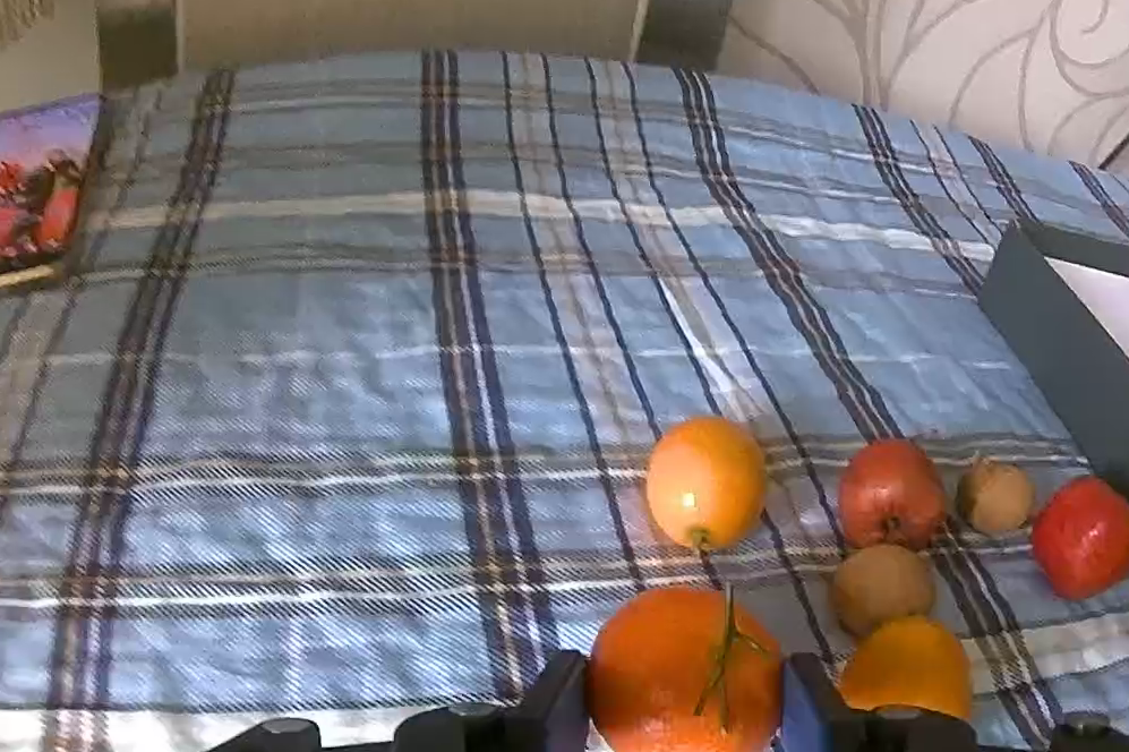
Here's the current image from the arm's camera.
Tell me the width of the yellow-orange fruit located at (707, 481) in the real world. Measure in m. Roughly 0.031 metres.
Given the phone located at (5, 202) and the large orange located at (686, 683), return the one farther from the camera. The phone, it's more distant.
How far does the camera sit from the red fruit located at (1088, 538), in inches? 8.7 inches or so.
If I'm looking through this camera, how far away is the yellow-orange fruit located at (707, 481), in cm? About 20.5 centimetres from the camera.
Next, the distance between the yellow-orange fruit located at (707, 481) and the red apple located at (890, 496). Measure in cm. I get 5.0 centimetres.
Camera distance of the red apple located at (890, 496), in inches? Its depth is about 8.6 inches.
